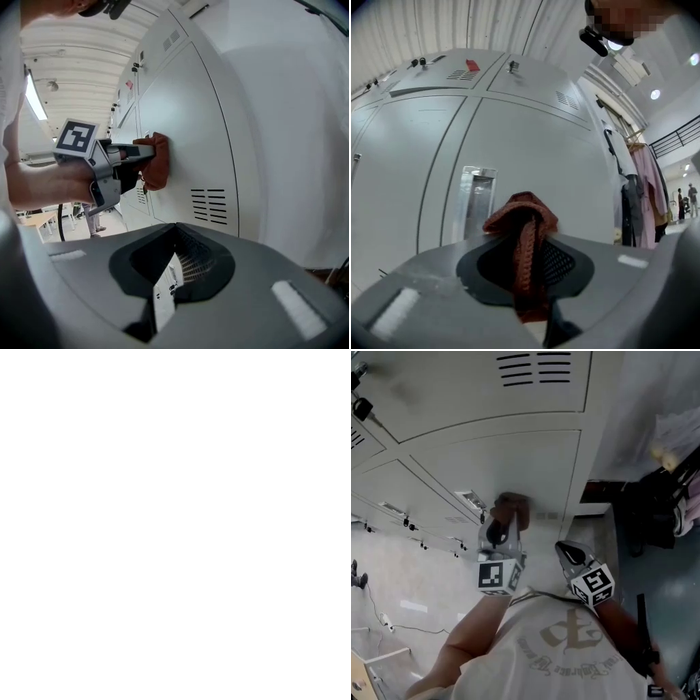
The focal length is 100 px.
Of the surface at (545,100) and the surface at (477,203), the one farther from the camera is the surface at (545,100).
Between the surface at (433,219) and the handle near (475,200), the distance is fifty-six millimetres.
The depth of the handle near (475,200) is one hundred eleven millimetres.
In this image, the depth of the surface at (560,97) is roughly two hundred fifty-four millimetres.
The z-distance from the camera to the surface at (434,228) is eighty-four millimetres.
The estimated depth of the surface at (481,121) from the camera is one hundred forty-nine millimetres.
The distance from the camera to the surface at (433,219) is eighty-eight millimetres.
